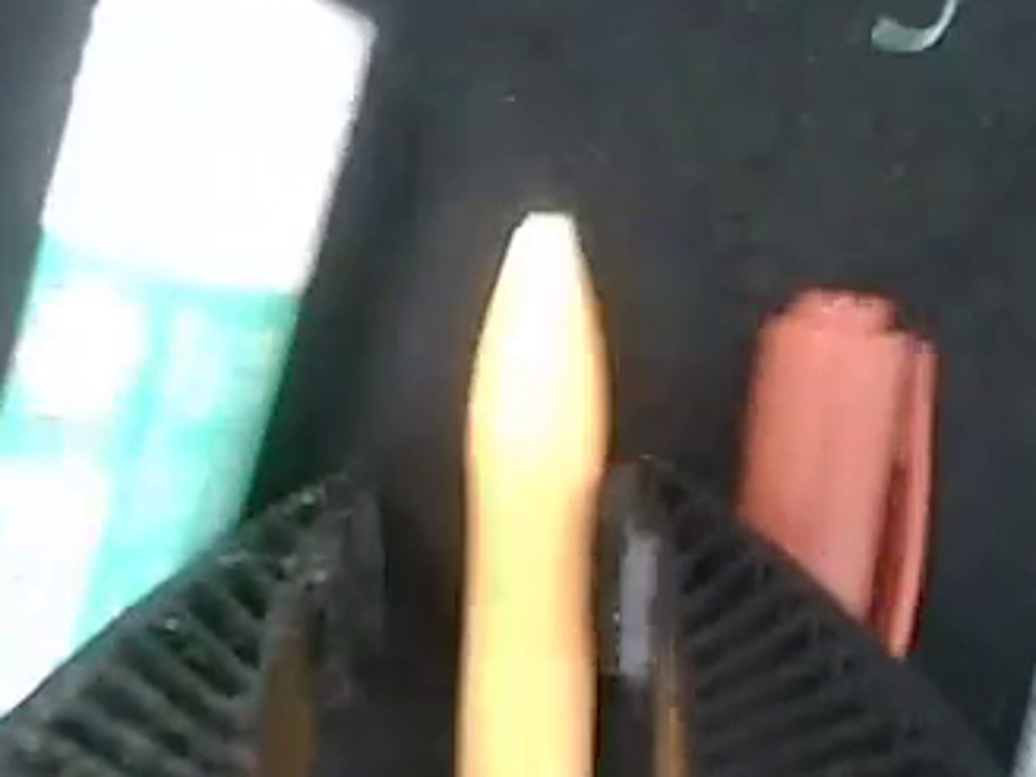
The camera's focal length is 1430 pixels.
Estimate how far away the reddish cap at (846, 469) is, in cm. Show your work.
True size ≈ 1.6 cm
Edges: (743, 460), (931, 478)
Apparent size = √((931 − 743)² + (478 − 460)²) = 189 px
Distance from the camera = focal length × true size ÷ apparent size = 1430 × 1.6 ÷ 189 = 12.1 cm
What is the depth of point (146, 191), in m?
0.107
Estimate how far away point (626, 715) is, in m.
0.126
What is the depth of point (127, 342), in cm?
10.9
